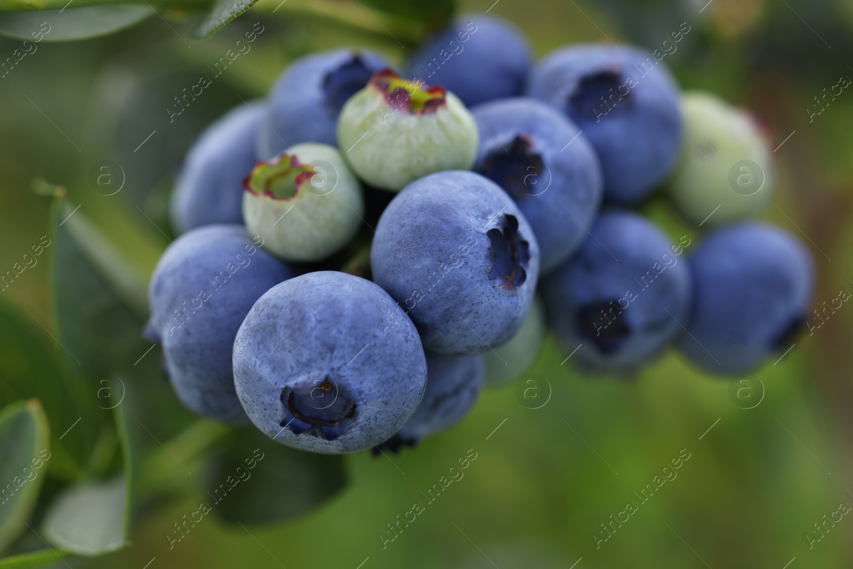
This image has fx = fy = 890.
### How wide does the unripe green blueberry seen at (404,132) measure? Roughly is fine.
1 cm

